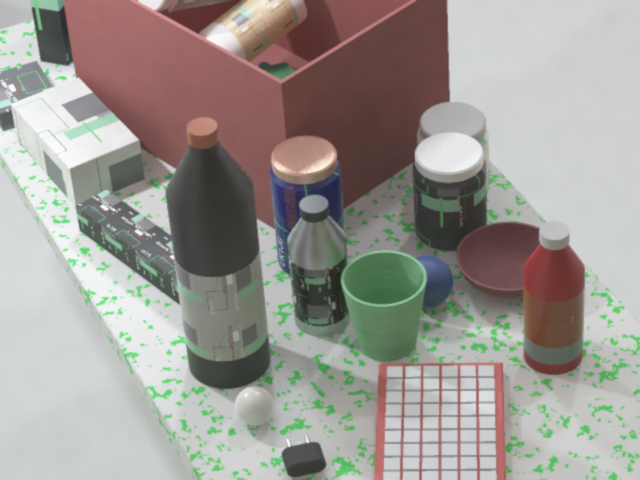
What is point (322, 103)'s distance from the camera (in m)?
2.375

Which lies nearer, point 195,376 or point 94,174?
point 195,376

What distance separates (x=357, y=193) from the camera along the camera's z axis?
8.188ft

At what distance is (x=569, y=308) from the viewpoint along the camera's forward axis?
220.1 centimetres

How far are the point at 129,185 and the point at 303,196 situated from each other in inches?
12.28

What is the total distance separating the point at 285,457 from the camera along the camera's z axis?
216.4cm

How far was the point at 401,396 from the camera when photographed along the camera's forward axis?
2221 millimetres

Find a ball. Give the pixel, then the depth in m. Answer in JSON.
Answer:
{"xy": [254, 405], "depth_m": 2.199}

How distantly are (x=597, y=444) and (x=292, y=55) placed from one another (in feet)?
2.537

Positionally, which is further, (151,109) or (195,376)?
(151,109)

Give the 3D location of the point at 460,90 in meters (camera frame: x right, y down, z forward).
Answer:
(0.247, -0.263, 3.799)

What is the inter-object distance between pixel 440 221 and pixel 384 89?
172 millimetres

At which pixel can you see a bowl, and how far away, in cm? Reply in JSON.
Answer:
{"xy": [497, 257], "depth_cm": 239.9}

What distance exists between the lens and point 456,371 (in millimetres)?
2244

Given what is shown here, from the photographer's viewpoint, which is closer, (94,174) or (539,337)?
(539,337)

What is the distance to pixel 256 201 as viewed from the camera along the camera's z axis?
2.467 metres

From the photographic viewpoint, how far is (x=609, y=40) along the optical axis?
12.759ft

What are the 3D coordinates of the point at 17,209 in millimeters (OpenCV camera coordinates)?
(-506, -51, 3614)

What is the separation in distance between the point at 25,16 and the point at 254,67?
5.937 feet
